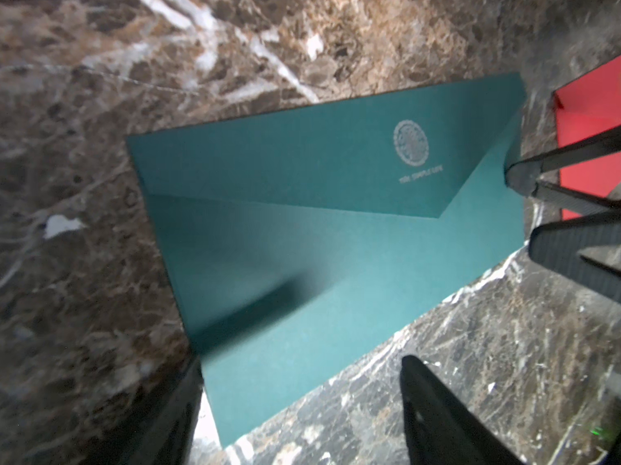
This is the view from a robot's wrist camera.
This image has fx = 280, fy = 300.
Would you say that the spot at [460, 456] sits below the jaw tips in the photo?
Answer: yes
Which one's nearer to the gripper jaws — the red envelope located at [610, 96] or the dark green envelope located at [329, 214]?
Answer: the dark green envelope
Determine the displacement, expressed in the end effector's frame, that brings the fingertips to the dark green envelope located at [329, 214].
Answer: right by 0.6 inches, up by 1.4 inches and forward by 1.6 inches
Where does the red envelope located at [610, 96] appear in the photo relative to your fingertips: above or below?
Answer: above
